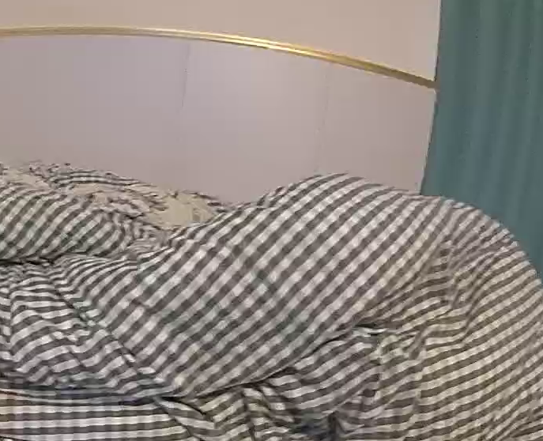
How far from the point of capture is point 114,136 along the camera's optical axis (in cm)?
129.4

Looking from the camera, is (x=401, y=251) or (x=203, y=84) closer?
(x=401, y=251)

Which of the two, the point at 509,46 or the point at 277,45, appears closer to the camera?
the point at 277,45

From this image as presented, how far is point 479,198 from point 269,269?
126.3cm

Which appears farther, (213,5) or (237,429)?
(213,5)

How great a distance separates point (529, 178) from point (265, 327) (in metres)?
1.424

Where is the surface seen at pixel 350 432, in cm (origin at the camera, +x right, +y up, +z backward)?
(10.7, -25.1, -55.5)

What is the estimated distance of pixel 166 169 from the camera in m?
1.336

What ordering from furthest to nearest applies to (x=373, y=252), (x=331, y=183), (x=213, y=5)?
(x=213, y=5) > (x=331, y=183) > (x=373, y=252)

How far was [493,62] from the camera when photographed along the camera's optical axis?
144.3cm

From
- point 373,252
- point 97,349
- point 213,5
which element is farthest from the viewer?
point 213,5

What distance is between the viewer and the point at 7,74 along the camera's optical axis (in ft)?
3.951

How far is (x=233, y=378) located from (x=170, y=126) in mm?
925

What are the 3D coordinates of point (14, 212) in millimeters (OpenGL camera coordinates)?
(-331, 20, -576)

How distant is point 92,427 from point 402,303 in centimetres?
40.3

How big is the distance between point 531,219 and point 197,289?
1525 millimetres

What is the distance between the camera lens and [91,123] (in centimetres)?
127.6

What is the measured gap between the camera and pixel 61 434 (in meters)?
0.487

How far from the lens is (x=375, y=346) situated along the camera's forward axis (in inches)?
21.42

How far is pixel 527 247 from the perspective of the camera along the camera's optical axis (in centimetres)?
164.2

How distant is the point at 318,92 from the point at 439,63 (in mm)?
415

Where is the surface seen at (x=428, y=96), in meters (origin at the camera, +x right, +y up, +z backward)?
(0.487, 0.386, -1.400)

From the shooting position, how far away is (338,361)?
0.546m
